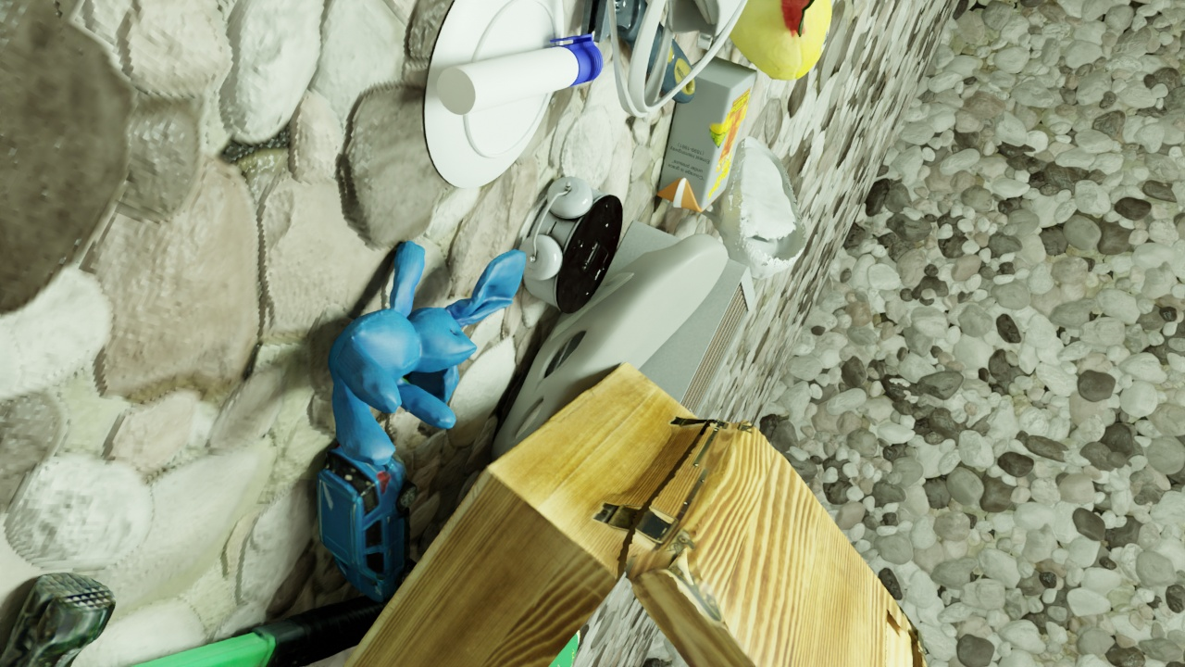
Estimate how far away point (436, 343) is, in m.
0.428
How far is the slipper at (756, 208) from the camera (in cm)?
88.9
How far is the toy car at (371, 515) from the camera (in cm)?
50.7
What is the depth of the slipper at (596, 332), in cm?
71.7
